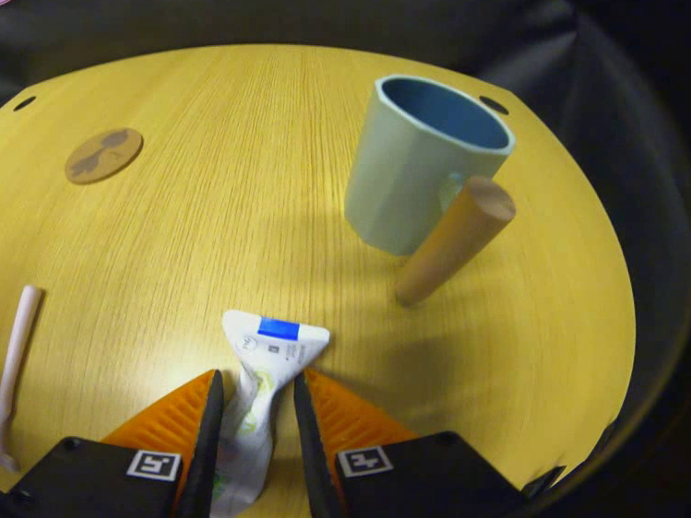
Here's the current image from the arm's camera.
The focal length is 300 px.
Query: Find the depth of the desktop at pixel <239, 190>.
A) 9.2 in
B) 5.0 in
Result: A
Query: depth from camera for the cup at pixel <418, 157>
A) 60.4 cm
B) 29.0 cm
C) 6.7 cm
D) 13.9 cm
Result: D
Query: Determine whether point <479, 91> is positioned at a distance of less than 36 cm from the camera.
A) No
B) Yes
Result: A
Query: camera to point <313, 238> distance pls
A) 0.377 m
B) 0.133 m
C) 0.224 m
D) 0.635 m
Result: C
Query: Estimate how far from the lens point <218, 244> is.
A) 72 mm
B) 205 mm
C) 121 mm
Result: B
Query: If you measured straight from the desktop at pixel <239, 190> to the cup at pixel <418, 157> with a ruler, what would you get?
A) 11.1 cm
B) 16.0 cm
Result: B
